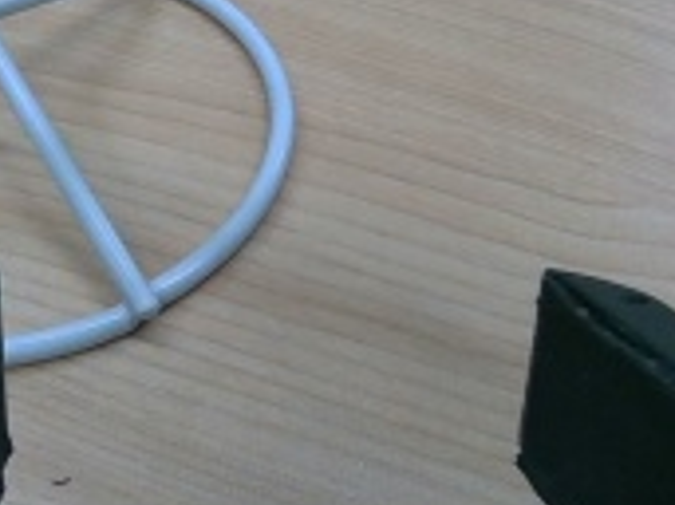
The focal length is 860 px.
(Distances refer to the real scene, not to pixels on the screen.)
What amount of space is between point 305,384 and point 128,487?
0.038 metres

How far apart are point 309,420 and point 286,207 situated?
5.1 centimetres

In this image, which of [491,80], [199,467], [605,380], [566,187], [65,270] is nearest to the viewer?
[605,380]

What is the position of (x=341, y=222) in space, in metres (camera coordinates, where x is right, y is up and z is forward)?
(0.000, 0.006, 0.186)

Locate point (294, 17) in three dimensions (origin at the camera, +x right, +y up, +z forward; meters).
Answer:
(-0.012, 0.062, 0.229)

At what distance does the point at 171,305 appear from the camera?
167 millimetres

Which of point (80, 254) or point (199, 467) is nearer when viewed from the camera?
point (199, 467)

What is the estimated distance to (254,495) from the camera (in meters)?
0.145

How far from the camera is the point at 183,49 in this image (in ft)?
0.709

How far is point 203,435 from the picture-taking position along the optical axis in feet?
0.494

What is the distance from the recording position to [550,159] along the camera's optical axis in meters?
0.206

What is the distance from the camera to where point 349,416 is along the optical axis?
0.516 ft

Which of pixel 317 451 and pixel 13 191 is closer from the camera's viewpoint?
pixel 317 451

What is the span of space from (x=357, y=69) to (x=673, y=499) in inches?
6.13

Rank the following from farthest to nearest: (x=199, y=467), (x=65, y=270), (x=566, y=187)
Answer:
(x=566, y=187), (x=65, y=270), (x=199, y=467)

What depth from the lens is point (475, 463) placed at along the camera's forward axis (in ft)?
0.508

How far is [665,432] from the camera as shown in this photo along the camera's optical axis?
82 millimetres

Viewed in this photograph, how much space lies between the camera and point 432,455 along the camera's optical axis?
0.155 m

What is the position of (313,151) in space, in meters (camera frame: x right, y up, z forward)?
(-0.006, 0.023, 0.198)

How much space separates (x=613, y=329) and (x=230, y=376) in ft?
0.272

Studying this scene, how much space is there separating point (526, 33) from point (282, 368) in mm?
122

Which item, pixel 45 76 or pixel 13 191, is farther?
pixel 45 76

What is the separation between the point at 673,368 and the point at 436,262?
9.9 centimetres
